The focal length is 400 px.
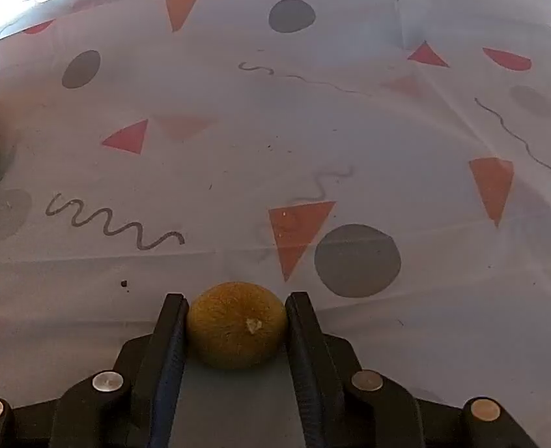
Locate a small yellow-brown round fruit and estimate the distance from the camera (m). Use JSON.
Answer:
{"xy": [238, 334], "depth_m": 0.105}

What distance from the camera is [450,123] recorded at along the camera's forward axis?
6.93 inches

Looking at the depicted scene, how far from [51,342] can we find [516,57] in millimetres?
298

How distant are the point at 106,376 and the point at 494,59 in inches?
10.41

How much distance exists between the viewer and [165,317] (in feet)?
0.334

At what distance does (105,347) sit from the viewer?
0.116 m

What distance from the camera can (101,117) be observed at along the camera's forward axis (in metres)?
0.190

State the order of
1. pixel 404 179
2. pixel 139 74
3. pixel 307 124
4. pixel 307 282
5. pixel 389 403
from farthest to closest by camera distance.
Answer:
pixel 139 74, pixel 307 124, pixel 404 179, pixel 307 282, pixel 389 403

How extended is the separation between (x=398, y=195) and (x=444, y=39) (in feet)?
0.469

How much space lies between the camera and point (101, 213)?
0.151m

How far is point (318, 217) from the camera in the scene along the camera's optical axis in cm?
14.6

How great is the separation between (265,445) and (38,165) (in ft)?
0.531

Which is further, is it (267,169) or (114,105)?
(114,105)

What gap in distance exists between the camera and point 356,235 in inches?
5.53

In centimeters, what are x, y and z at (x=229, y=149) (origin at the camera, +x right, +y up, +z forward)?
(-2.0, 3.2, 17.1)

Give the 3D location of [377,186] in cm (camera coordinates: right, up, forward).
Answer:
(4.0, 1.4, 15.4)

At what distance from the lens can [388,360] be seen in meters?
0.112

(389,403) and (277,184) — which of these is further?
(277,184)
